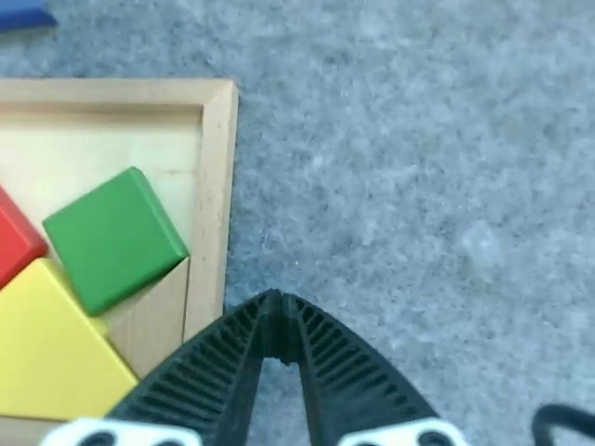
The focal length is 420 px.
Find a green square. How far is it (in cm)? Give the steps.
Pixel: (116, 241)
Edge pixels: (66, 269), (164, 211)
Apparent size = √((164 − 66)² + (269 − 211)²) = 114 px
Actual size ≈ 3.5 cm
Depth = focal length × actual size ÷ apparent size = 420 × 3.5 ÷ 114 = 12.9 cm
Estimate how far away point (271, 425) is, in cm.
13.1
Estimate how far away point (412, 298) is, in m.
0.133
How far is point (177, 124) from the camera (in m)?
0.145
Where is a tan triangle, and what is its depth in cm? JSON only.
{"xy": [145, 325], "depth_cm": 13.0}
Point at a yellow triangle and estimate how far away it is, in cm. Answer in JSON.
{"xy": [62, 372], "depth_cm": 12.8}
